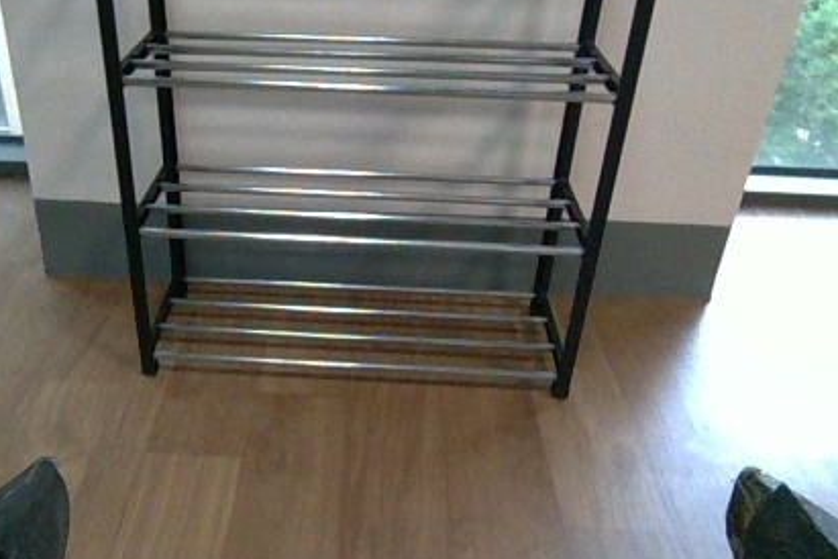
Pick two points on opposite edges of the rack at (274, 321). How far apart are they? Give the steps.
Actual size: about 48.1 cm
Edges: (111, 107), (631, 107)
Size in the image = 631 - 111 = 520 px
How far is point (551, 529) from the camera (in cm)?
75.2
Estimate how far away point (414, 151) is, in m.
1.04
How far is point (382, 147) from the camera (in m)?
1.04
